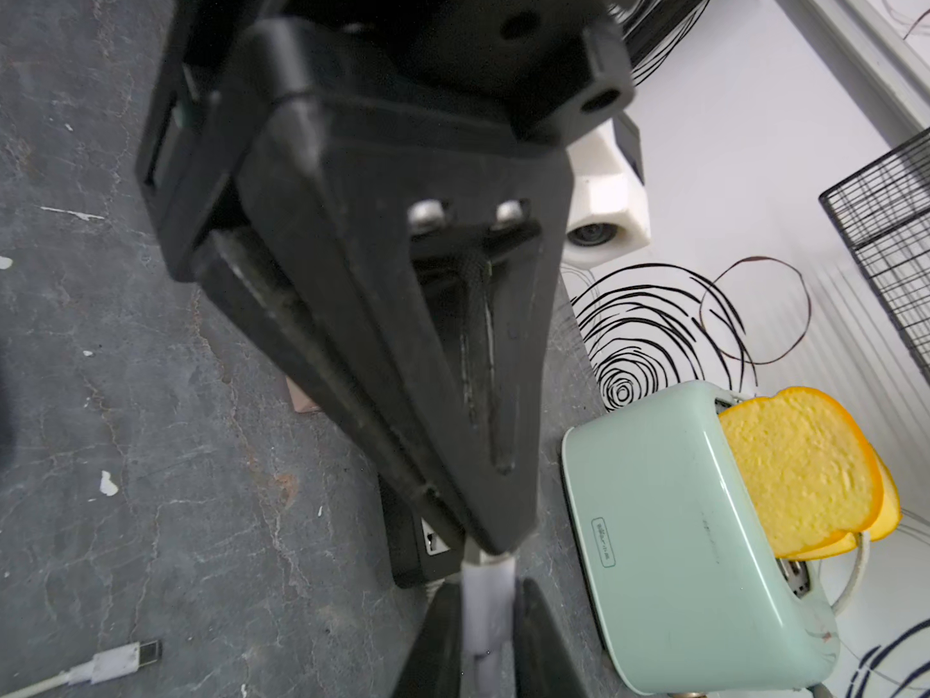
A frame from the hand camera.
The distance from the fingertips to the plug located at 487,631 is 0.9 centimetres.
